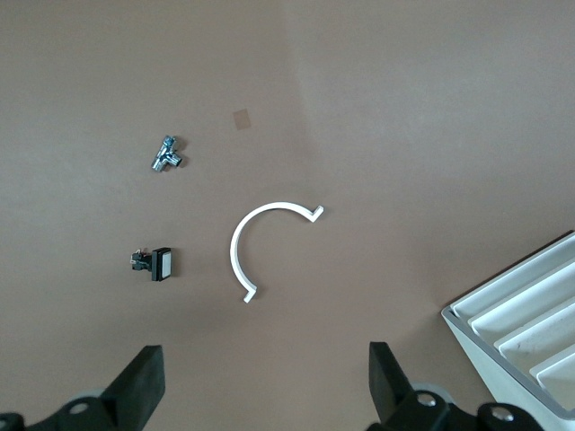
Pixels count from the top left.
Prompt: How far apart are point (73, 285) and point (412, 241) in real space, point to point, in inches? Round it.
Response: 23 inches

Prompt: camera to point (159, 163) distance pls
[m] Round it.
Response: 0.55 metres

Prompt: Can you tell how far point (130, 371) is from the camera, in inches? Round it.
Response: 5 inches

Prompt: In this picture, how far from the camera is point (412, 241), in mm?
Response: 577 millimetres

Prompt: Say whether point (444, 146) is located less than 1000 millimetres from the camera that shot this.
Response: yes

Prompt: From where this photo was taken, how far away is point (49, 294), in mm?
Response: 589 millimetres

